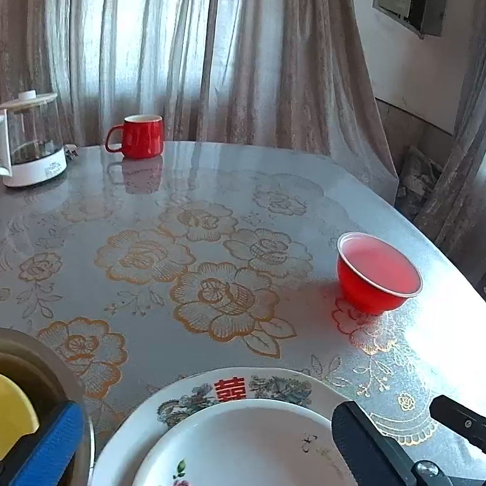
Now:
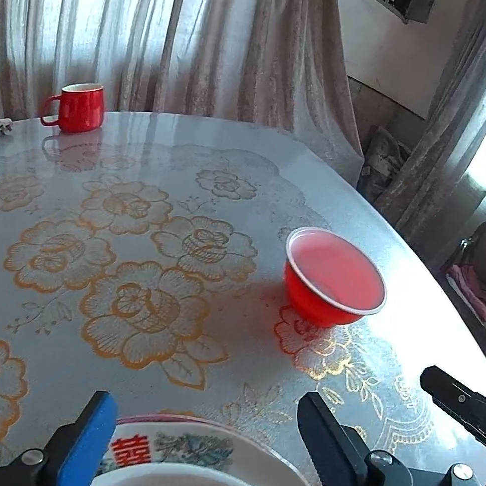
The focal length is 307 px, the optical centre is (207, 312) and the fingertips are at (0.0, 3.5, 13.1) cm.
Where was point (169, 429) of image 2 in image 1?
[261, 373]
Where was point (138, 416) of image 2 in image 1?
[235, 365]
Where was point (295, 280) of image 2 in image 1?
[347, 271]
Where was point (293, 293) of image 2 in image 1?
[346, 284]
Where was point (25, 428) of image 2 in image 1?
[124, 387]
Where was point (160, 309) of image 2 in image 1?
[238, 298]
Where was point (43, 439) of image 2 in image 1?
[143, 397]
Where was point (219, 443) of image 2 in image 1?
[300, 386]
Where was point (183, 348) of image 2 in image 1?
[260, 327]
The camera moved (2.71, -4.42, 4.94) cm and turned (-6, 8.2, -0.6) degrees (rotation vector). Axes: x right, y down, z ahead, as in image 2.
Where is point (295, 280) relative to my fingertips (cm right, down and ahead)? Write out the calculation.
Same point in image 1: (347, 271)
Lens distortion: large, but it mostly cancels out here
Corrected for the turn = (347, 271) rotated by (6, -8.2, 0.6) degrees = (299, 242)
Shift in y = 242 - 280 = -38 px
Pixels from centre = 242 - 312 = -70 px
Depth = (focal length × move down - pixels from centre × move ahead) / shift = (307 × (-4.42) - (-70) × 4.94) / (-38) = (-1356.94 - (-345.8)) / (-38) = -1011.14 / (-38) = 26.6 cm
Right of the camera ≈ 7.9 cm
Down from the camera ≈ -2.9 cm
Offset = (right, down, depth) - fingertips = (7.9, -2.9, 26.6) - (0.0, 3.5, 13.1) = (7.9, -6.4, 13.5) cm
Between the fingers? no
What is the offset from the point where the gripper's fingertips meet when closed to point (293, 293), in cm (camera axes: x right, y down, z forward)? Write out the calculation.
Same point in image 1: (346, 284)
Lens distortion: too large to triangulate
Estimated depth ≈ 27.0 cm
Right of the camera ≈ 7.8 cm
Down from the camera ≈ -1.7 cm
Offset = (right, down, depth) - fingertips = (7.8, -1.7, 27.0) - (0.0, 3.5, 13.1) = (7.8, -5.2, 13.9) cm
Between the fingers? no
